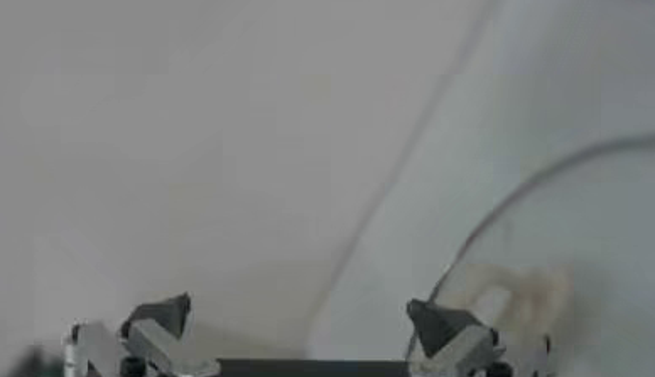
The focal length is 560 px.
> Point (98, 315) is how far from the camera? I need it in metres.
0.657 metres
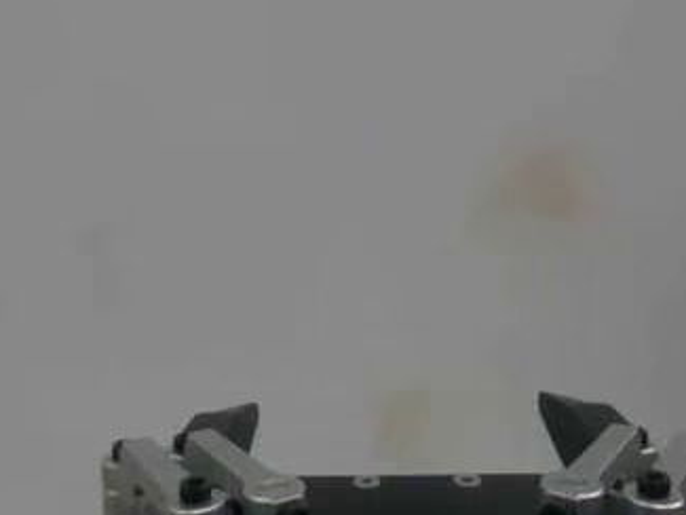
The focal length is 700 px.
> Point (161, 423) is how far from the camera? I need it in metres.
0.600 metres
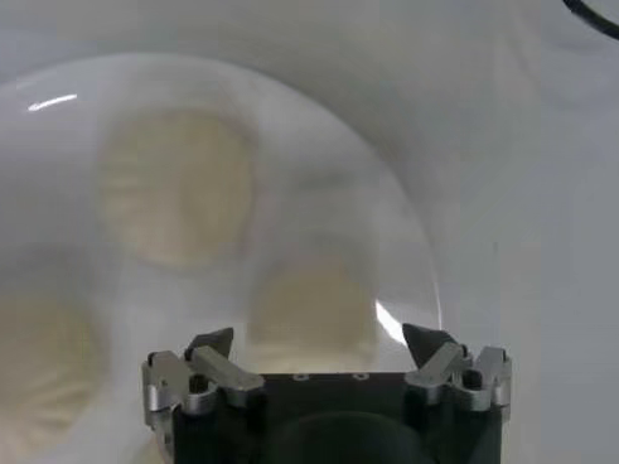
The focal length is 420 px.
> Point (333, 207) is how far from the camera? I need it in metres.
0.254 metres
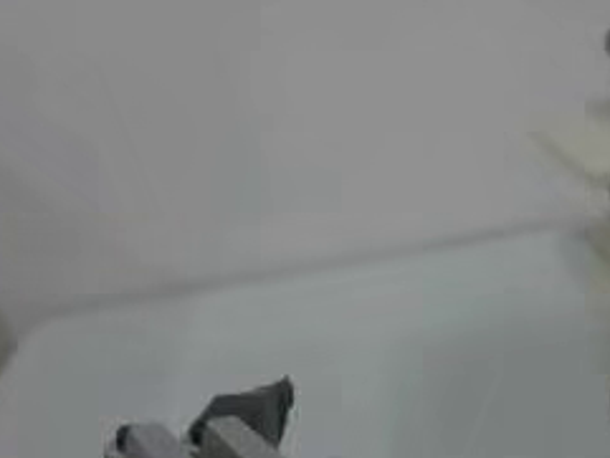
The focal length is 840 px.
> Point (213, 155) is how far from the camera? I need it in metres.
0.690 metres
